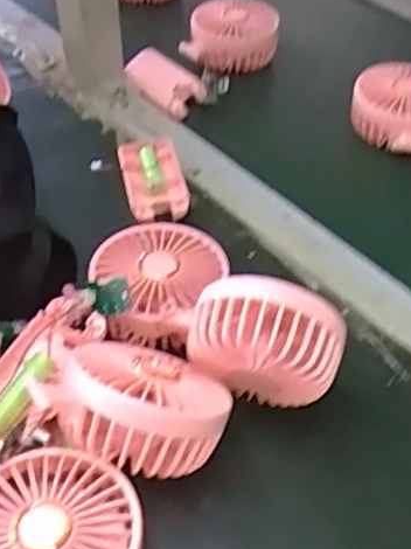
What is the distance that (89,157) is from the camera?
1.798ft

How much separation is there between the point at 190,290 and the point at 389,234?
232mm

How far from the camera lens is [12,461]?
0.34 m

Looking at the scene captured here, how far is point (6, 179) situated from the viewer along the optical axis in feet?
1.42

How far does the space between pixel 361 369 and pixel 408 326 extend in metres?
0.05

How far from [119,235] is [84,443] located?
164 mm

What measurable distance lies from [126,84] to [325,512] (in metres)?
0.42

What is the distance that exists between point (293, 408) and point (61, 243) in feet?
0.57

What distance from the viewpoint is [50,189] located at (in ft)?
1.77

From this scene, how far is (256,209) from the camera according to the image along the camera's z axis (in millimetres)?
532

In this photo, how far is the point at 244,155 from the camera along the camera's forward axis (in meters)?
0.63

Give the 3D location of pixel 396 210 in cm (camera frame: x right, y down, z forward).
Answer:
(16.5, -5.5, 59.2)

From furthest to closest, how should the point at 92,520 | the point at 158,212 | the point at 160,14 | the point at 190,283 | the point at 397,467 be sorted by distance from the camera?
the point at 160,14
the point at 158,212
the point at 190,283
the point at 397,467
the point at 92,520

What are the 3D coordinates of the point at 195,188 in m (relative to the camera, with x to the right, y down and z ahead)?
(-0.008, -0.067, 0.549)

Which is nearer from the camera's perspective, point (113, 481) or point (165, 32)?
point (113, 481)

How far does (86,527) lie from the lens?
0.32 meters

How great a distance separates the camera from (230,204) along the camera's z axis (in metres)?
0.53

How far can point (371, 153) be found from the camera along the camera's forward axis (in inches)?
23.86

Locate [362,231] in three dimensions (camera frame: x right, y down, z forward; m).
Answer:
(0.137, -0.037, 0.596)

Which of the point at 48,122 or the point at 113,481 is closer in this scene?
the point at 113,481

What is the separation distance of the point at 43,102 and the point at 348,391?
1.307 feet

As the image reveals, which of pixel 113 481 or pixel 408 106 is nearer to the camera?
pixel 113 481

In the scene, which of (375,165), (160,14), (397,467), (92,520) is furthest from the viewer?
(160,14)
